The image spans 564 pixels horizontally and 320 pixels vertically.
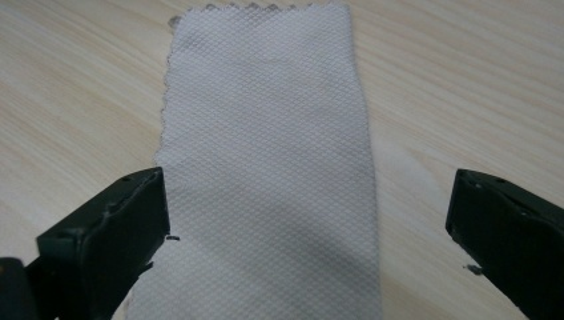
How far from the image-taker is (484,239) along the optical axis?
7.6 cm

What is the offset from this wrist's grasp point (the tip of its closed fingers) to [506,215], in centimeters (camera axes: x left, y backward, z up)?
(-4.5, 4.3, -0.7)

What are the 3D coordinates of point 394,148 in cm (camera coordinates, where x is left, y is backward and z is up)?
(-6.7, -17.2, 0.7)

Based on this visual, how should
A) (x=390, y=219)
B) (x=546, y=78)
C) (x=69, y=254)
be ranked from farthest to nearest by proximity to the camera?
(x=546, y=78) > (x=390, y=219) > (x=69, y=254)

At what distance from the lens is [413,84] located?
0.609ft

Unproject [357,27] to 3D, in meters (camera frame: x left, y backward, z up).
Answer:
(-0.053, -0.201, 0.092)

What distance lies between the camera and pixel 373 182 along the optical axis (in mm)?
166

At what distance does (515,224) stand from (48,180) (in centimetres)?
21.8

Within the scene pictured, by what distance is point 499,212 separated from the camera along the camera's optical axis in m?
0.071

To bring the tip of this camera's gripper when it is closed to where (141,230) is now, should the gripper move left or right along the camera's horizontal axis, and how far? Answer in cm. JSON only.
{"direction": "left", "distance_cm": 4.6}

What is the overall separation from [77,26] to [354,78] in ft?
0.651

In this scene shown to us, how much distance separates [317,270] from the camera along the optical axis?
152 millimetres

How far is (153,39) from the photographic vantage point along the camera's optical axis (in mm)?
201

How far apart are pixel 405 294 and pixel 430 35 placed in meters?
0.167

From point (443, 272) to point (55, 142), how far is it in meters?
0.237

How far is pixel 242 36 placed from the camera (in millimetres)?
200

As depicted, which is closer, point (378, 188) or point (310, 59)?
point (378, 188)

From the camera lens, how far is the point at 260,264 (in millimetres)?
154

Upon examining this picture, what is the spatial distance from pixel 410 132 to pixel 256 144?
0.308 ft

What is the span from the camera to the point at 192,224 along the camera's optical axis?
16.0 cm

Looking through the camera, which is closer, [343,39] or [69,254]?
[69,254]

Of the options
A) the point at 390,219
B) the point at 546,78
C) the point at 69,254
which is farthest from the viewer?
the point at 546,78

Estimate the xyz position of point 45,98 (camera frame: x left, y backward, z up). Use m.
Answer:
(0.154, -0.187, 0.040)

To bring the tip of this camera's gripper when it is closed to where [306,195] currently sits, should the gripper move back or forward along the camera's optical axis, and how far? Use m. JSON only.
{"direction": "forward", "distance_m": 0.052}

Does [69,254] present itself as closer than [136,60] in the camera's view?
Yes

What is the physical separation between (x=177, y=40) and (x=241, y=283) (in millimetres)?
163

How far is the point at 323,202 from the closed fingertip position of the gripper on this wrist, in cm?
5.5
